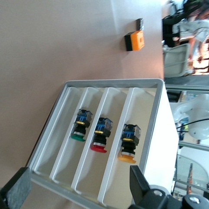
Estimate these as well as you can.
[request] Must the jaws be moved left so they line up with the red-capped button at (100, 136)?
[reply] No.
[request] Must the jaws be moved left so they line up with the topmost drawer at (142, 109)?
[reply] No.
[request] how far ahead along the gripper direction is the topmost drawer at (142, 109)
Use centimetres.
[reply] About 22.7 cm.
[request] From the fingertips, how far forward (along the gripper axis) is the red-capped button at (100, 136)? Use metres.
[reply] About 0.219 m.
